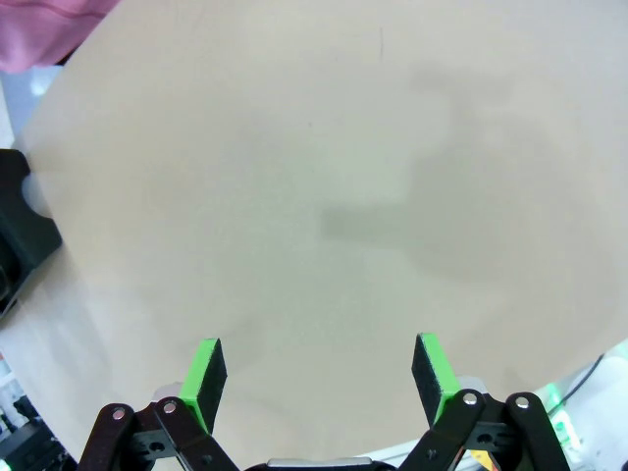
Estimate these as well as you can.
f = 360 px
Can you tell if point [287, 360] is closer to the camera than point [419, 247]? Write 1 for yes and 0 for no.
0

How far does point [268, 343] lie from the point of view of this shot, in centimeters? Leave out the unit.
35.2

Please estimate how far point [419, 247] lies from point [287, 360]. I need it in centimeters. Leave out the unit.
17.6

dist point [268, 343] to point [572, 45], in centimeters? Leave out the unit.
40.9

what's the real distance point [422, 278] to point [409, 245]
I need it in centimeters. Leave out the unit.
3.2

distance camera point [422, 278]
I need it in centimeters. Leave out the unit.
30.0

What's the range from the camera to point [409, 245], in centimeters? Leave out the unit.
29.6

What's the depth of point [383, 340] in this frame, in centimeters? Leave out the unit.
32.3

